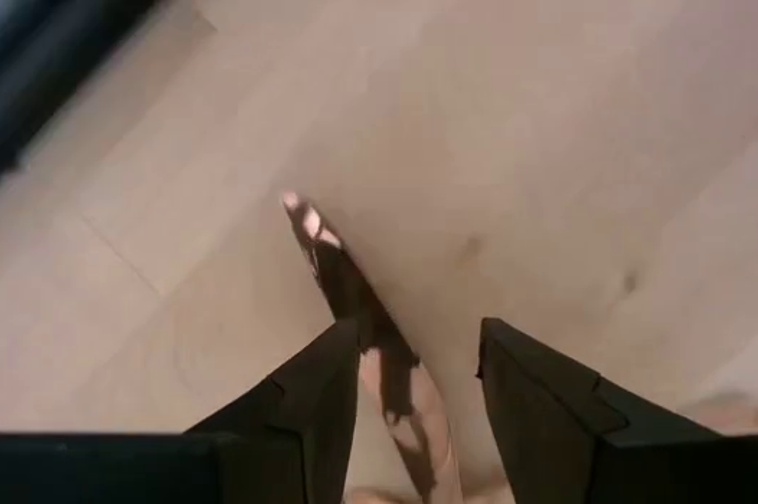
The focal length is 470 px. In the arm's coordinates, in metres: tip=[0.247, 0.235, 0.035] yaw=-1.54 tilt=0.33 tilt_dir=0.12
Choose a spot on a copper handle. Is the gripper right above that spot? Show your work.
Copper handle: at (391, 378)
Spot straight below the gripper: (416, 320)
Error right in the picture ≈ -0.009 m
Error up in the picture ≈ -0.018 m
Picture right, in the arm's axes = (cos(yaw), sin(yaw)) = (cos(-1.54), sin(-1.54)) = (0.031, -1.000)
Picture up, in the arm's axes = (-sin(yaw), cos(yaw)) = (1.000, 0.031)
Move = error right × picture right + error up × picture up = -0.009 × (0.031, -1.000) + (-0.018) × (1.000, 0.031) = (-0.018, 0.008) m
Goal = tip + move = (0.247, 0.235) + (-0.018, 0.008) = (0.229, 0.243) m
Length of the move = √((-0.018)² + 0.008²) = 0.01970 m
Lined up (within 0.02 m)? 0.01970 < 0.02, so yes
